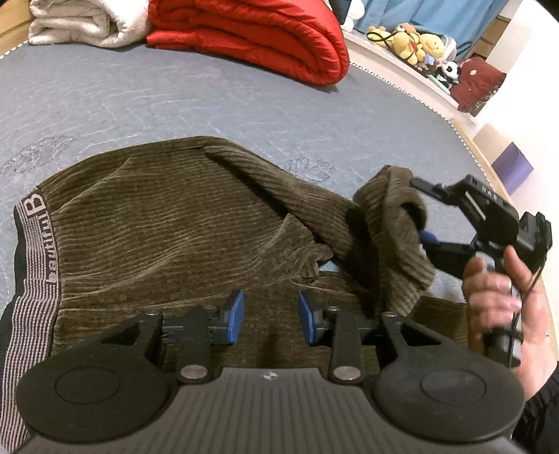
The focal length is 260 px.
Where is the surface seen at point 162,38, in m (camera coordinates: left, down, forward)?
(0.316, -0.568, 0.546)

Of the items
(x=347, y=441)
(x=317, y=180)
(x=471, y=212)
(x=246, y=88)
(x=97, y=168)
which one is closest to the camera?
(x=347, y=441)

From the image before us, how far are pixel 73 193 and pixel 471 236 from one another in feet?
2.63

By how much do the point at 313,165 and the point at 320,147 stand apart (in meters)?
0.07

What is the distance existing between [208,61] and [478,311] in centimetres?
77.7

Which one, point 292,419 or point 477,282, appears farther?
point 477,282

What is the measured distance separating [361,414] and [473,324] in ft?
0.83

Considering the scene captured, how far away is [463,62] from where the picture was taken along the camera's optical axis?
42.12 inches

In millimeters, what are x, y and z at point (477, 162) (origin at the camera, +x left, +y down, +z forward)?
(-1013, -368, 982)

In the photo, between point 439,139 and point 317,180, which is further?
point 439,139

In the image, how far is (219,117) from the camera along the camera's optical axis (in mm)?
451

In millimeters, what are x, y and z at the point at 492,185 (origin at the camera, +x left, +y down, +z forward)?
(-1003, -235, 878)

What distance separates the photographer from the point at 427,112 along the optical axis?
42.28 inches

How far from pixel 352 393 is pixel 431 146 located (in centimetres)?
97.7

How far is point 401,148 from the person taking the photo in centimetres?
65.0

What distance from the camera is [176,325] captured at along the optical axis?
9.2 centimetres

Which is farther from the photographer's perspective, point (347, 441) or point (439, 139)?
point (439, 139)

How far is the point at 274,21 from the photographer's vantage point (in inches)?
19.91

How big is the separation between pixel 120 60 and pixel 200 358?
0.75m

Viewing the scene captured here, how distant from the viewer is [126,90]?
42.0 centimetres

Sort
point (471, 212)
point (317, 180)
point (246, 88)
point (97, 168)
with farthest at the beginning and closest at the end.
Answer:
point (246, 88)
point (317, 180)
point (97, 168)
point (471, 212)

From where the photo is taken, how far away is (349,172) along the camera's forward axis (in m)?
0.48

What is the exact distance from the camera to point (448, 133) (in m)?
1.02
